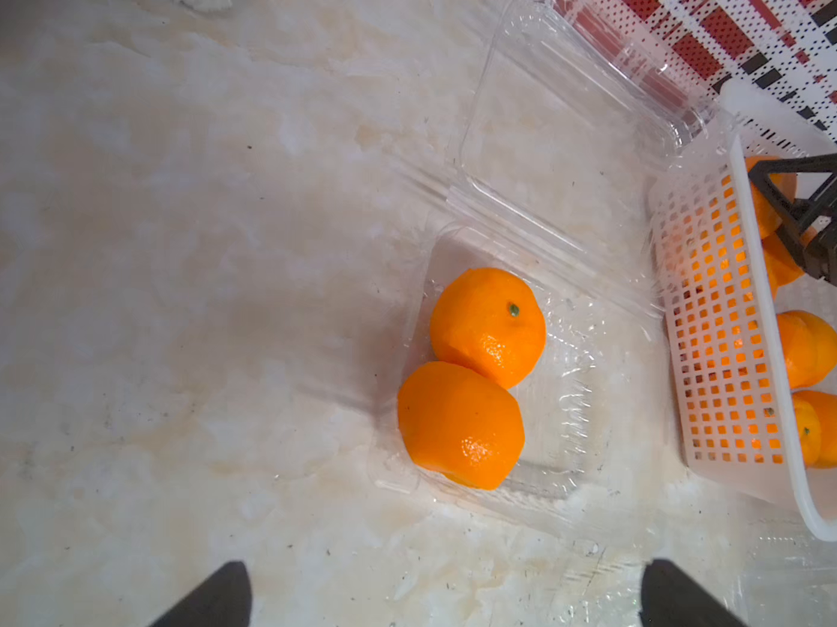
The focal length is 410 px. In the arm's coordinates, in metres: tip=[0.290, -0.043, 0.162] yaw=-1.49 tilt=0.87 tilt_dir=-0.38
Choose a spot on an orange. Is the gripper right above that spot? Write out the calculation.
Orange: at (460, 421)
Going straight down, the gripper lands at: (318, 525)
Gap right in the image ≈ 0.056 m
Gap up in the image ≈ 0.050 m
Image right, in the arm's axes = (cos(yaw), sin(yaw)) = (cos(-1.49), sin(-1.49)) = (0.081, -0.997)
Image up, in the arm's axes = (-sin(yaw), cos(yaw)) = (0.997, 0.081)
Move = gap right × image right + gap up × image up = 0.056 × (0.081, -0.997) + 0.050 × (0.997, 0.081) = (0.054, -0.052) m
Goal = tip + move = (0.290, -0.043) + (0.054, -0.052) = (0.344, -0.095) m
Distance to move = √(0.054² + (-0.052)²) = 0.075 m
Lined up (within 0.02 m)? 0.075 ≥ 0.02, so no
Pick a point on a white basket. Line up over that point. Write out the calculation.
White basket: at (740, 436)
Going straight down, the gripper lands at: (318, 525)
Gap right in the image ≈ 0.301 m
Gap up in the image ≈ 0.053 m
Image right, in the arm's axes = (cos(yaw), sin(yaw)) = (cos(-1.49), sin(-1.49)) = (0.081, -0.997)
Image up, in the arm's axes = (-sin(yaw), cos(yaw)) = (0.997, 0.081)
Move = gap right × image right + gap up × image up = 0.301 × (0.081, -0.997) + 0.053 × (0.997, 0.081) = (0.077, -0.296) m
Goal = tip + move = (0.290, -0.043) + (0.077, -0.296) = (0.367, -0.339) m
Distance to move = √(0.077² + (-0.296)²) = 0.306 m
Lined up before moving (within 0.02 m)? 0.306 ≥ 0.02, so no
